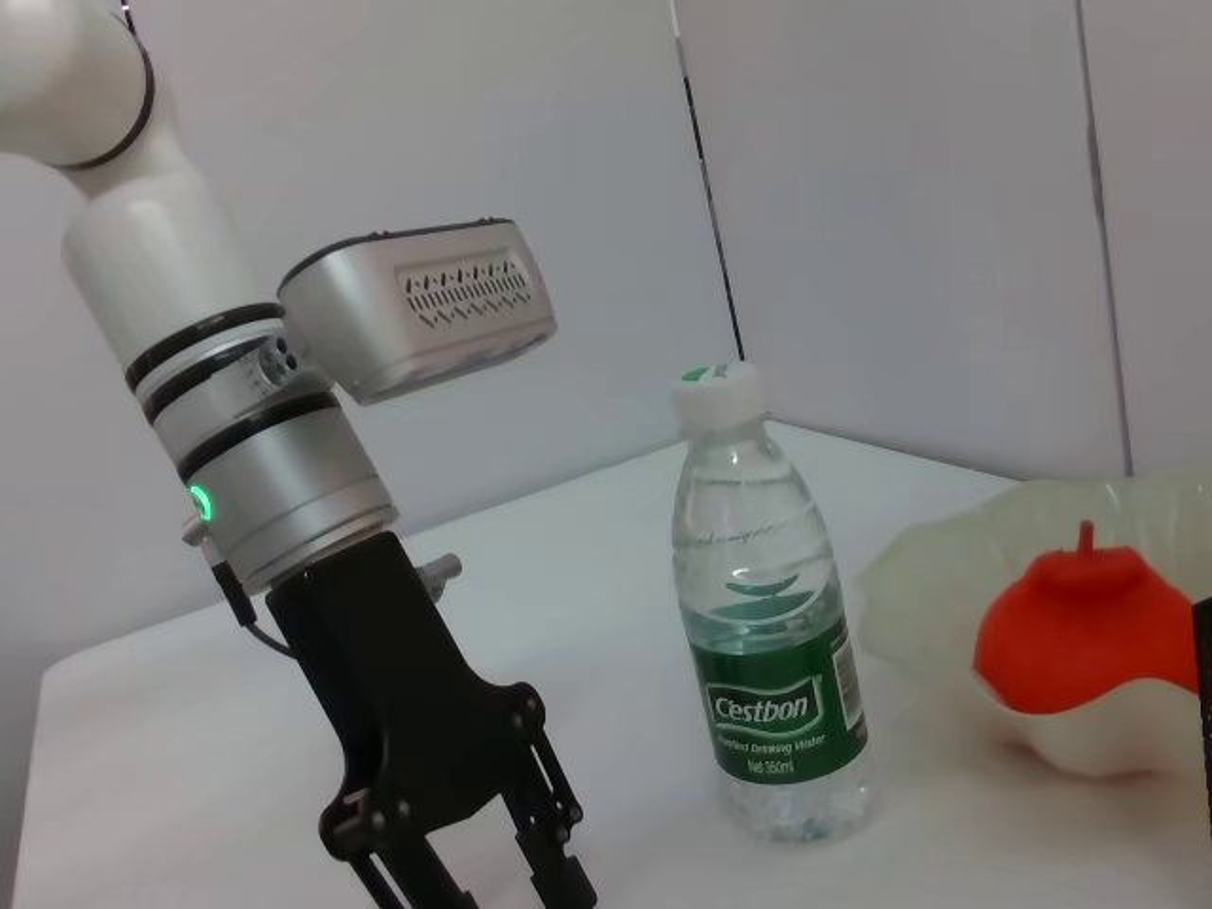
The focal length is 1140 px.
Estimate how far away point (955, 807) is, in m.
0.43
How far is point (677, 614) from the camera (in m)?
0.66
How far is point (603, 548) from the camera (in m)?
0.80
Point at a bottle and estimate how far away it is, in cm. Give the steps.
Pixel: (767, 608)
Edge pixels: (706, 371), (818, 839)
Apparent size = sqrt((818 - 706)^2 + (839 - 371)^2) = 481 px
Actual size: about 17.8 cm
Depth = focal length * actual size / apparent size = 1140 * 17.8 / 481 = 42.2 cm
